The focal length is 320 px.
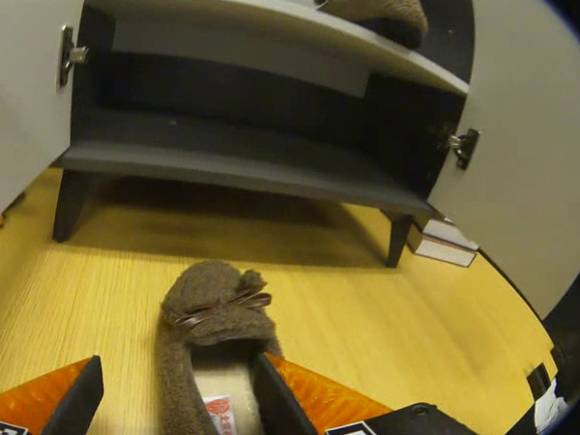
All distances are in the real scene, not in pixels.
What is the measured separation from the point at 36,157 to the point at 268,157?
219 mm

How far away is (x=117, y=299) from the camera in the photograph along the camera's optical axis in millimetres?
213

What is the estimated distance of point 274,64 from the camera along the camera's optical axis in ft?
1.436

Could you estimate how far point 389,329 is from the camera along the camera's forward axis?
296 millimetres

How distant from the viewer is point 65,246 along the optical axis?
238 millimetres

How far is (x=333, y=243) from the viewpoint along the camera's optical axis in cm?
40.8

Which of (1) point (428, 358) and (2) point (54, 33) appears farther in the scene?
(1) point (428, 358)

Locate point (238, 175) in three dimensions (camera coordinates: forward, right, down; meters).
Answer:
(0.250, -0.041, -0.039)

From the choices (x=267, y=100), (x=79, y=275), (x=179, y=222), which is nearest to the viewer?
(x=79, y=275)

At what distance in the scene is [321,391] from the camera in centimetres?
11.0

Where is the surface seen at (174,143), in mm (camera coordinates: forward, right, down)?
(277, -108, -83)

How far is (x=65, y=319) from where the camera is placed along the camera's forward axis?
17.4 centimetres

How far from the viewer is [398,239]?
0.389 metres

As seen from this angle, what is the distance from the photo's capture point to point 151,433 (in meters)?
0.133

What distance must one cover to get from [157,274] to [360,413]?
22.5cm

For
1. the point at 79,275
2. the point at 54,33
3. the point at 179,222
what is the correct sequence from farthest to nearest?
the point at 179,222
the point at 79,275
the point at 54,33

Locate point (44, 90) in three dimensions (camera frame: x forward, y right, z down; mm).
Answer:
(140, -151, -102)

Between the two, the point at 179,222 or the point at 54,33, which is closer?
the point at 54,33

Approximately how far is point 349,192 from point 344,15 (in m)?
0.212

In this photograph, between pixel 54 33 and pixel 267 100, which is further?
pixel 267 100

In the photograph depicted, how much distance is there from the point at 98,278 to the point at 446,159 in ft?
1.338

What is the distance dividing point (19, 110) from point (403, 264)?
0.462 m

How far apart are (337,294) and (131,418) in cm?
23.9
